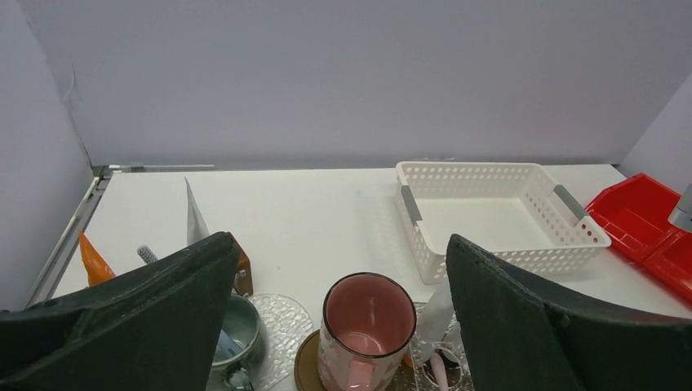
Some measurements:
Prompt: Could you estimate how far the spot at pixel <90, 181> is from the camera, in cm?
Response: 64.2

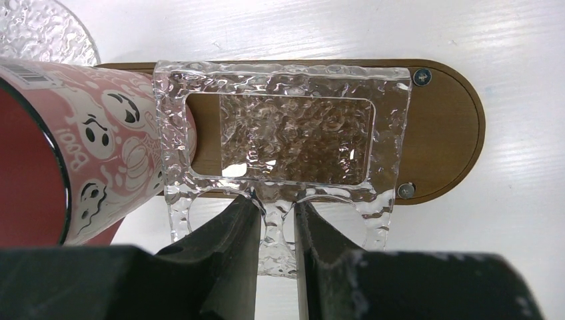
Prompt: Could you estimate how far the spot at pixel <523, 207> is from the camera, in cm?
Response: 22.7

